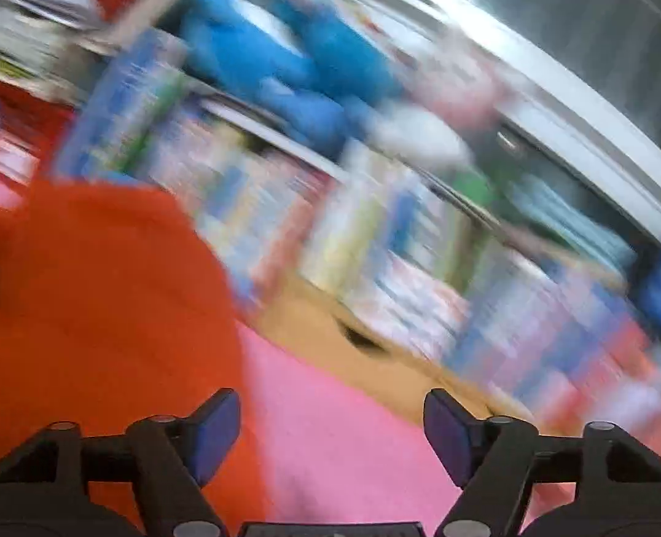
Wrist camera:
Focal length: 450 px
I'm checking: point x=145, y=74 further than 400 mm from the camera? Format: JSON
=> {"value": true}
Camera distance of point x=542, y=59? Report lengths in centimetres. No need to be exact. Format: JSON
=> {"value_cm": 70}
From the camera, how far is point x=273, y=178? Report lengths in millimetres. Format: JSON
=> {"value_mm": 603}
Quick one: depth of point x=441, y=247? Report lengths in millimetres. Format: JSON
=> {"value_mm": 641}
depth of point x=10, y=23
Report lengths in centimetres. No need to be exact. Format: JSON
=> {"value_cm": 48}
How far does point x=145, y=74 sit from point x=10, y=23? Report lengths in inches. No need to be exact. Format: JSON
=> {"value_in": 10}
